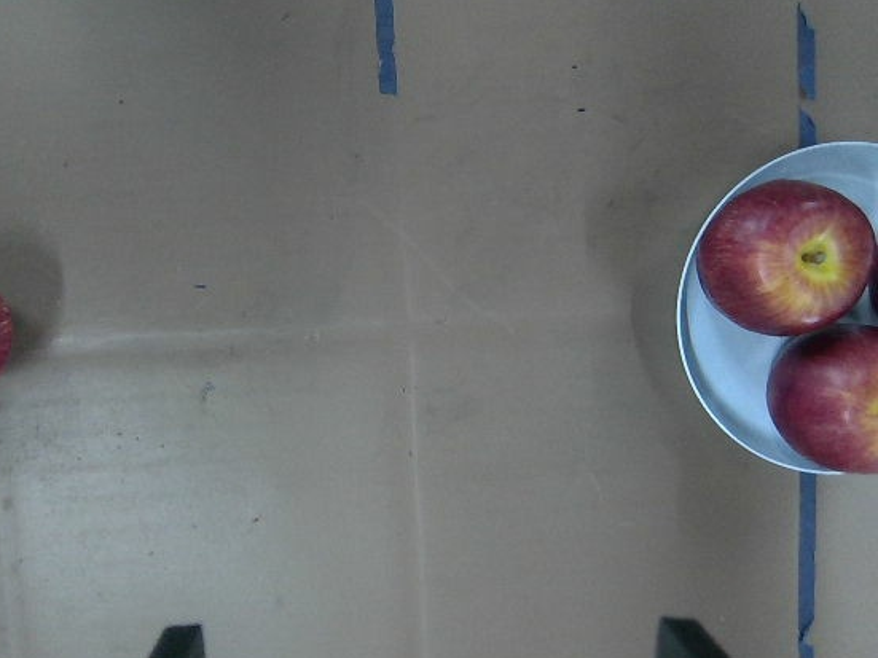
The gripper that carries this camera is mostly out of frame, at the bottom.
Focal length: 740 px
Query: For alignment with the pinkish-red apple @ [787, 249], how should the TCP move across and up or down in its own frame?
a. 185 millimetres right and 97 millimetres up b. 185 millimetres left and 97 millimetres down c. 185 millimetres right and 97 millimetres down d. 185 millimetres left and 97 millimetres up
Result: a.
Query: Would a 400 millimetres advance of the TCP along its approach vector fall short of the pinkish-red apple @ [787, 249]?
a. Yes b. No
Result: b.
